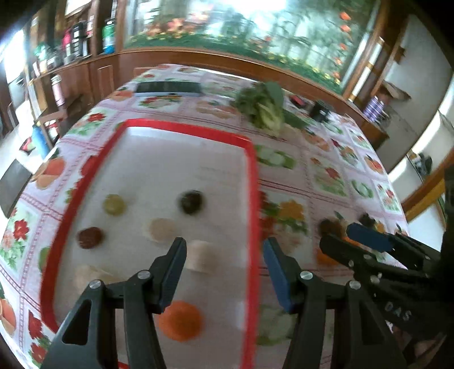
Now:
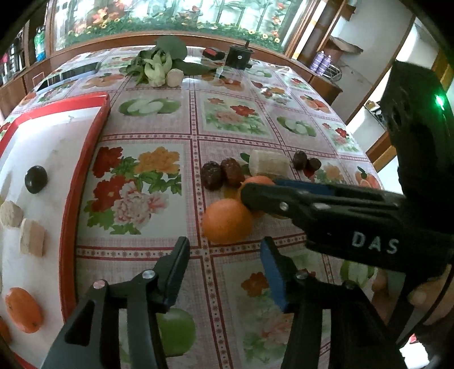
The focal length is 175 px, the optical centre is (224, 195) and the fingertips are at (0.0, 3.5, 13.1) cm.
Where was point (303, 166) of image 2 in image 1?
[365, 224]
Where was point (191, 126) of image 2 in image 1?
[308, 185]
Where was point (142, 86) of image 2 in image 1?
[260, 132]
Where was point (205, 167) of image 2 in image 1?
[321, 221]
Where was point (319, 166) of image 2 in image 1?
[374, 223]
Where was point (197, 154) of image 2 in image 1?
[312, 208]
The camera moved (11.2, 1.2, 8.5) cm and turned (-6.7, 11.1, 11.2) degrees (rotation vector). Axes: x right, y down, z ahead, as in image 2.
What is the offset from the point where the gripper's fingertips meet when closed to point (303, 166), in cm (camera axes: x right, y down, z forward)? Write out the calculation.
Match in image 1: (365, 224)
Lens distortion: too large to triangulate
Depth by eye ~ 20.1 cm
Right of the camera ~ 9.9 cm
Down from the camera ~ -3.7 cm
Offset = (right, down, depth) - fingertips = (9.9, -3.7, 20.1) - (0.0, 3.5, 13.1) = (9.9, -7.2, 7.0) cm
Would the fingertips close on that exact spot? no
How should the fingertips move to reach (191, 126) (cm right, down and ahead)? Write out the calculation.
Match in image 1: (308, 185)
Lens distortion: too large to triangulate
Depth by eye ~ 19.2 cm
Right of the camera ~ -3.8 cm
Down from the camera ~ -8.1 cm
Offset = (right, down, depth) - fingertips = (-3.8, -8.1, 19.2) - (0.0, 3.5, 13.1) = (-3.8, -11.6, 6.1) cm
Would the fingertips close on that exact spot? no
